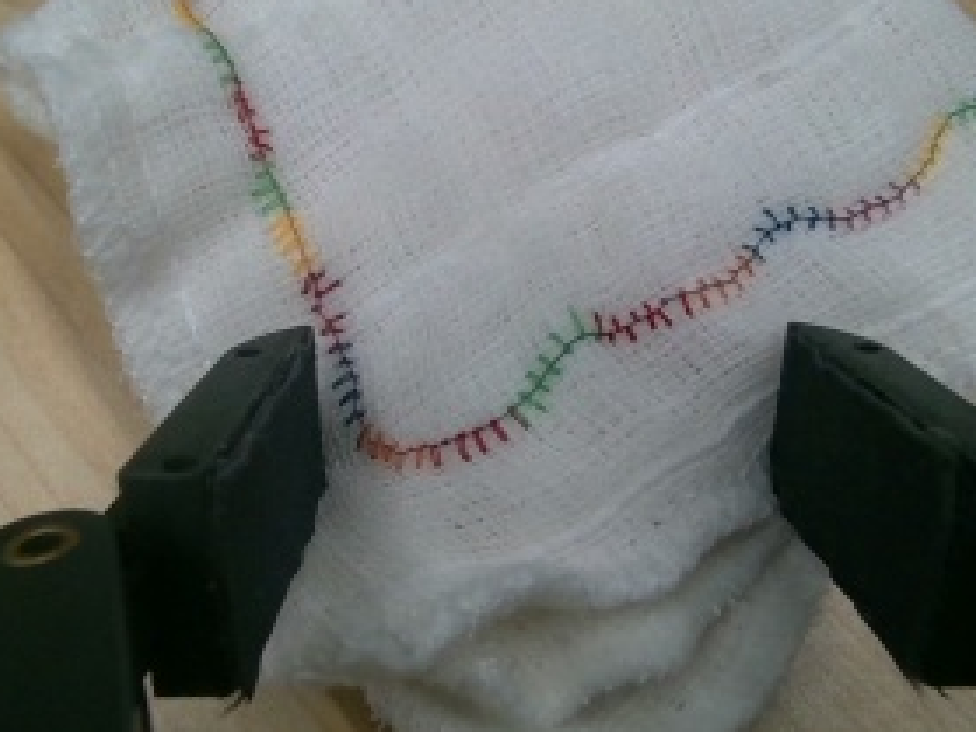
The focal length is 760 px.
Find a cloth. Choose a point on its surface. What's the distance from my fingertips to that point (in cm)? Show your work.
Where the fingertips would meet: at (545, 366), depth: about 11.2 cm
Cloth: at (533, 141), depth: about 9.8 cm
Ahead = object depth - fingertip depth = 9.8 - 11.2 = -1.4 cm
Right of the fingertips: about -0.3 cm
Down from the fingertips: about -3.0 cm
Distance = sqrt(ahead^2 + right^2 + down^2) = sqrt((-1.4)^2 + (-0.3)^2 + (-3.0)^2) = 3.3 cm
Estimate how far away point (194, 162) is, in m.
0.097
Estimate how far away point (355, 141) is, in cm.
10.0
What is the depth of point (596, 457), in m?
0.087
